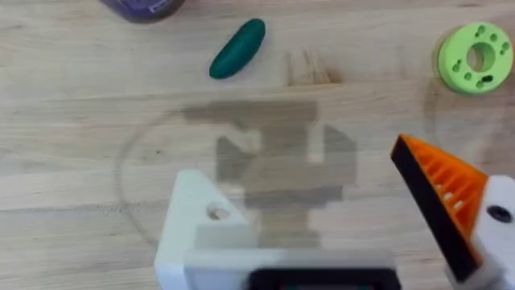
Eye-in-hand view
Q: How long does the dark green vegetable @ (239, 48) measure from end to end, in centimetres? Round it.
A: About 10 centimetres.
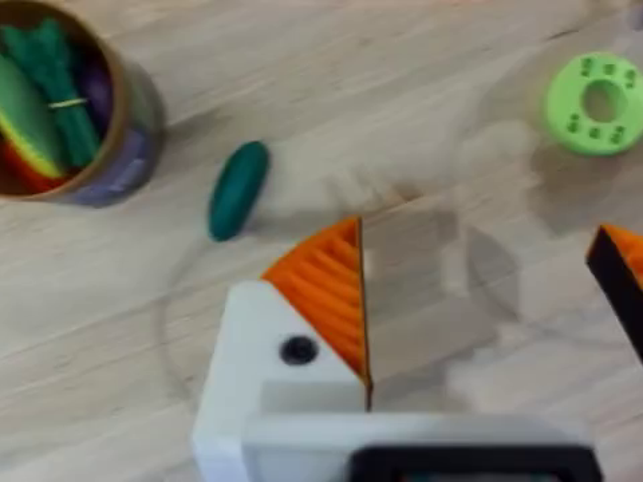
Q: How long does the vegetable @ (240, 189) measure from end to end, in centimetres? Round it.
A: About 9 centimetres.
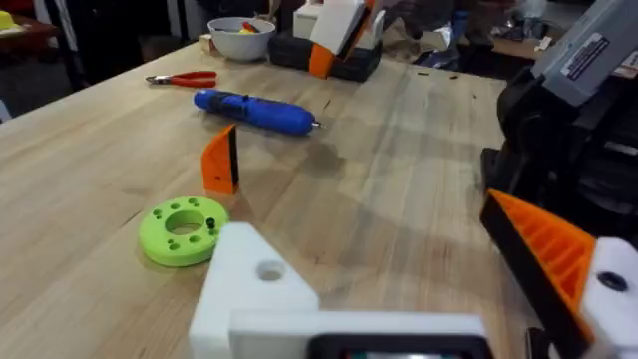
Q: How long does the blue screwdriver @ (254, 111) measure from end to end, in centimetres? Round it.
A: About 22 centimetres.
